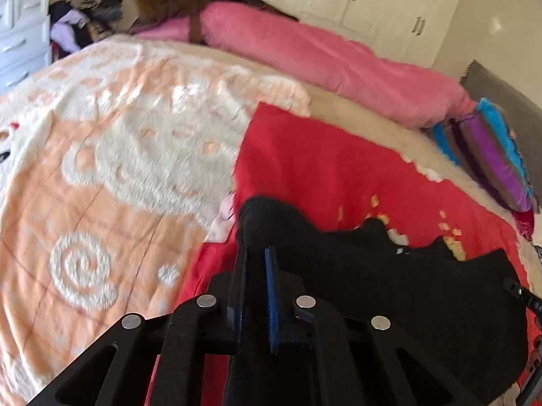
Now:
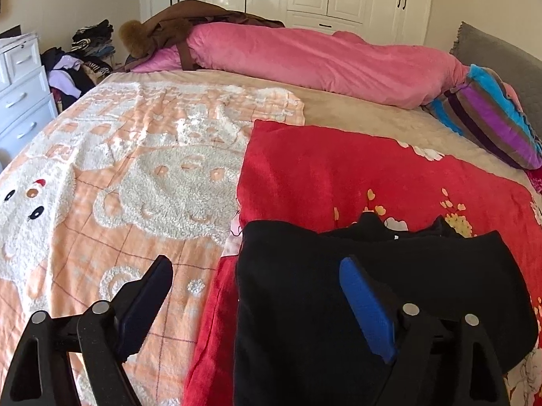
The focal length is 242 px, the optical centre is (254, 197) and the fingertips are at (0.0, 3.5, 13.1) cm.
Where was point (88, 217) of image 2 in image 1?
[54, 170]
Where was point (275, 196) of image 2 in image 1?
[277, 181]
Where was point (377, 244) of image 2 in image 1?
[382, 254]
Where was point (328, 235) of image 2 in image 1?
[331, 235]
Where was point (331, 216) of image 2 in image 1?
[335, 215]
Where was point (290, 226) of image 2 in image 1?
[298, 216]
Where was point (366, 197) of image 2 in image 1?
[369, 203]
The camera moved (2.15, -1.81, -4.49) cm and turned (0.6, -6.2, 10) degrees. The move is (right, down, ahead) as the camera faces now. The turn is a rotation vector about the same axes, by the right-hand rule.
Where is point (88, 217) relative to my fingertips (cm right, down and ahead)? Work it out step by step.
Same point in image 1: (54, 170)
Lens distortion: too large to triangulate
Depth ≈ 27.1 cm
Right of the camera ≈ -22.6 cm
Down from the camera ≈ 2.8 cm
From the fingertips = (right, down, depth) - fingertips = (-22.6, 2.8, 27.1) - (0.0, 3.5, 13.1) = (-22.6, -0.7, 14.0) cm
Between the fingers? no
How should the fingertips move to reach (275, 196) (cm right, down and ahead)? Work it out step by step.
Same point in image 1: (277, 181)
Lens distortion: small
With the camera's turn undone = (277, 181) rotated by (-0.6, 6.2, -10) degrees = (301, 177)
Parallax in x = 301 - 275 = 26 px
Pixels from centre = 301 - 254 = 47 px
Depth = (focal length · move right - pixels from centre · move ahead) / parallax = (242 · 2.15 - 47 · (-4.49)) / 26 = (520.3 - (-211.03)) / 26 = 731.33 / 26 = 28.1 cm
Right of the camera = (x - centre x) · depth / focal length = (275 - 254) · 28.1 / 242 = 2.4 cm
Down from the camera = (y - centre y) · depth / focal length = (196 - 197) · 28.1 / 242 = -0.1 cm
From the fingertips = (right, down, depth) - fingertips = (2.4, -0.1, 28.1) - (0.0, 3.5, 13.1) = (2.4, -3.6, 15.0) cm
Between the fingers? no
